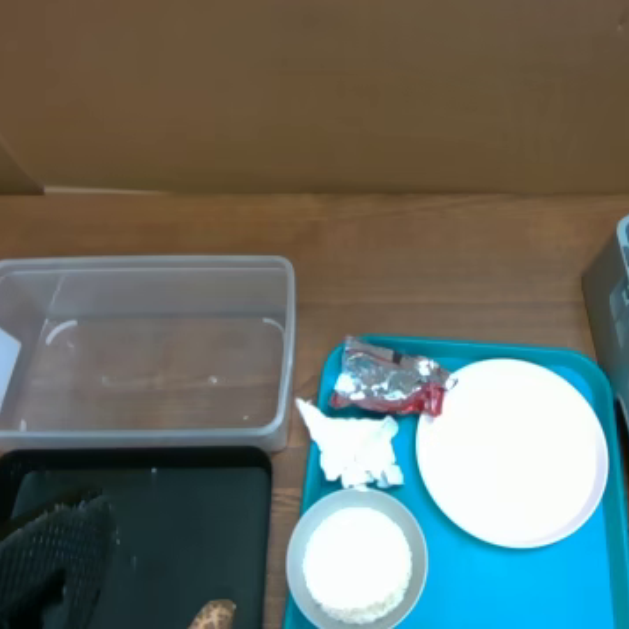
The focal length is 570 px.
Which way must the small white bowl at (351, 497) move to reach the white plate at (511, 451), left or right?

Right.

Find the white plate at (511, 451) in the image. Is the white napkin at (355, 437) to the right or left of it?

Left.

The white napkin at (355, 437) is where the teal tray at (557, 585) has to end up. Which way does it move, left or right?

Left.

Is the white plate at (511, 451) located up or down from the teal tray at (557, 585), as seen in the picture?

Up.

Is the white plate at (511, 451) narrow enough to grasp if the fingers open to 22 cm? (Y/N)

Y.

